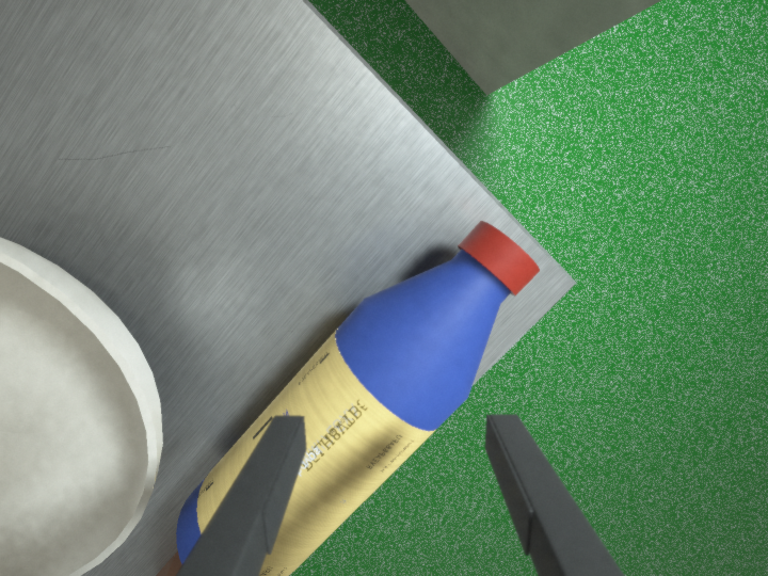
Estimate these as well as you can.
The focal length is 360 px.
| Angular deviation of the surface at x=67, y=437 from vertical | 85° |
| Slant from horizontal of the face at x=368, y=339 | 54° |
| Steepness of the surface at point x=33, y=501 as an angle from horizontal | 41° |
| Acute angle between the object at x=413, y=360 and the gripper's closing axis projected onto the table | 47° |
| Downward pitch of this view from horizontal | 71° |
